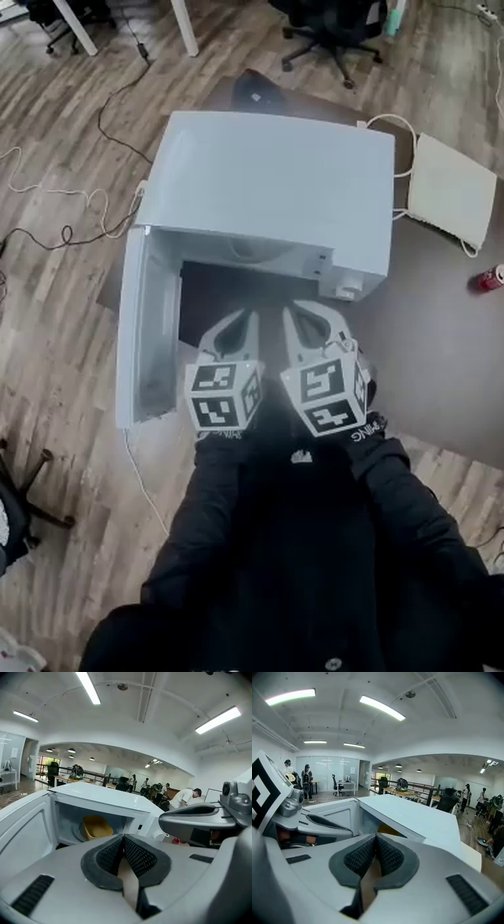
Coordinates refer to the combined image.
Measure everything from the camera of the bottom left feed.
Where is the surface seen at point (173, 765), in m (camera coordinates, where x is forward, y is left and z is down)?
(2.434, -1.807, -1.219)

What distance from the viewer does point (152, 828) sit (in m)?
0.230

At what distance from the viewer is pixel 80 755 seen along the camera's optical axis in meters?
3.905

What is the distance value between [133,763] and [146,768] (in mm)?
875

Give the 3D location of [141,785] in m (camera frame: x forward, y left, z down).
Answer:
(4.632, -0.985, -0.766)

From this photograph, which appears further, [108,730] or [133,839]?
[108,730]

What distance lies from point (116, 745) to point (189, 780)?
11.078ft

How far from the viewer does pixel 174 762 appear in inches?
92.35

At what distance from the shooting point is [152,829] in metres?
0.231

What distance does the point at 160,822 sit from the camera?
0.355 ft

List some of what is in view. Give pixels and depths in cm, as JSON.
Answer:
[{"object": "yellow food container", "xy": [97, 827], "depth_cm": 37.2}]

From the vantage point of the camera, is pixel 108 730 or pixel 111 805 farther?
pixel 108 730

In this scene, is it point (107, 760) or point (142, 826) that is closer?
point (142, 826)

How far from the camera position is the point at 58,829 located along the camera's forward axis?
21.4 centimetres

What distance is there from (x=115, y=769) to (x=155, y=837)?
4665 mm

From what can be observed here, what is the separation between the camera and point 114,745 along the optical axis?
225.3 centimetres

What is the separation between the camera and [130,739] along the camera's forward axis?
2.187 m

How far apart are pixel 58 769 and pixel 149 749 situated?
128.38 inches
